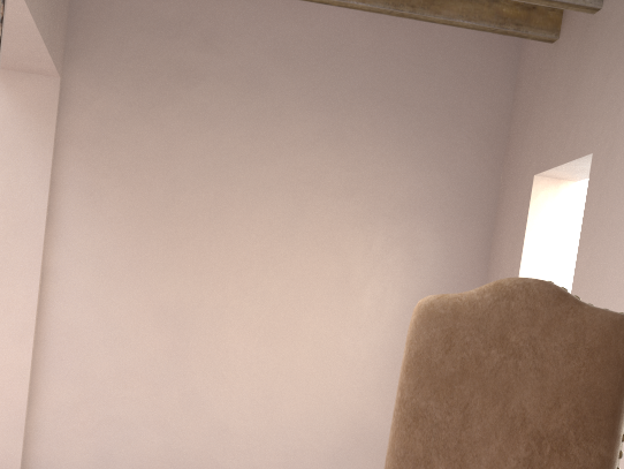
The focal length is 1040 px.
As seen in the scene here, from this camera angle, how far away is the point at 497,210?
20.3ft

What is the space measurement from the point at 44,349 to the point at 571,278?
4.55m

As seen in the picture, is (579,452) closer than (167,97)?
Yes

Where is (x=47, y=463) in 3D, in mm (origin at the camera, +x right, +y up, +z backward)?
(-1500, -1283, -5761)

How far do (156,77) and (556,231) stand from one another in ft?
7.66

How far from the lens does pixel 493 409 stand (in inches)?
81.5

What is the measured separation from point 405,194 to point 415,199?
0.06 metres

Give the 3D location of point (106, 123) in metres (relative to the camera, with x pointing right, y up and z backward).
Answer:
(-1.13, 0.59, -5.95)

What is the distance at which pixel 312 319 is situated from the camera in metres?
6.02

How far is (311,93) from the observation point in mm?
6117

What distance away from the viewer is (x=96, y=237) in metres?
5.89

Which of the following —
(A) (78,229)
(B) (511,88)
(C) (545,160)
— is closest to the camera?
(C) (545,160)

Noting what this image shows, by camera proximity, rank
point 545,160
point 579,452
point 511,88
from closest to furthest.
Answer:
point 579,452 < point 545,160 < point 511,88

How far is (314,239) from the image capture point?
19.9 ft

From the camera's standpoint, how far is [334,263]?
19.9 feet

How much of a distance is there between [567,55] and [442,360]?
3.65 metres

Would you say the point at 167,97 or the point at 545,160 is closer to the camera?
the point at 545,160

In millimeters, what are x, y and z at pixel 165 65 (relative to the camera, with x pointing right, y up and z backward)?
(-810, 906, -6020)

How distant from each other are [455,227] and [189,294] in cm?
158

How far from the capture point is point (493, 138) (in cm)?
624

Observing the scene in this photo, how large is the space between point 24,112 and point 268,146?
4.38 feet

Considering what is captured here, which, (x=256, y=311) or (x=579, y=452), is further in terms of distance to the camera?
(x=256, y=311)

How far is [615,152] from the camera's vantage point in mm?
4643
